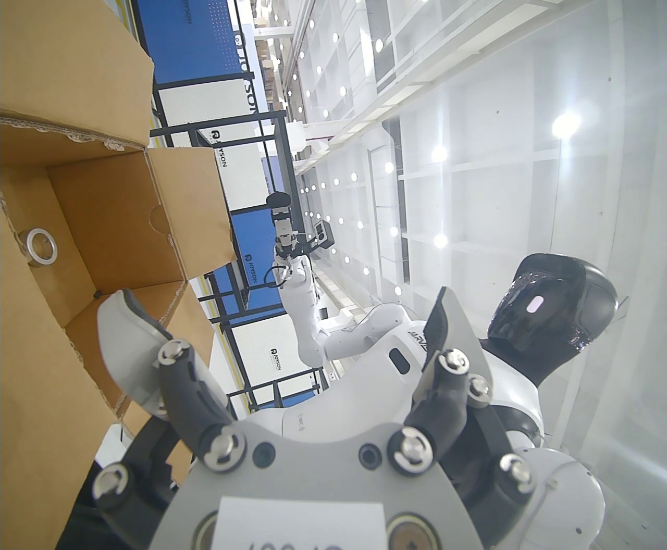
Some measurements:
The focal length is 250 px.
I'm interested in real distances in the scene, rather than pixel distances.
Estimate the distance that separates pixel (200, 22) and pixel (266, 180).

Pixel (200, 22) and pixel (266, 180) sit about 1.657 m from each other.

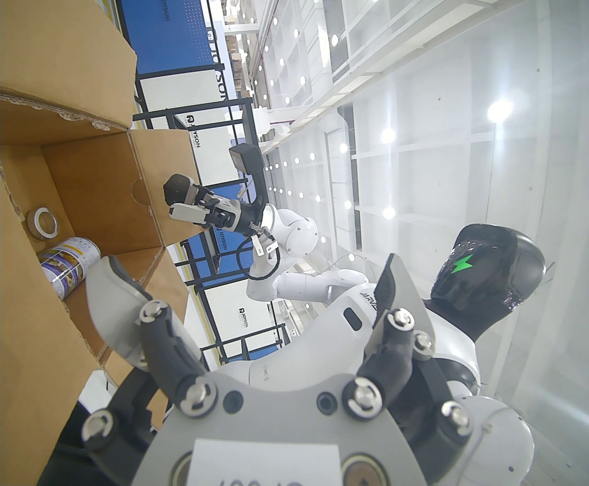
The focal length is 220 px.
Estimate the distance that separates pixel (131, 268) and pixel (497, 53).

Pixel (131, 268) and pixel (497, 53) sit about 3.601 m from each other.

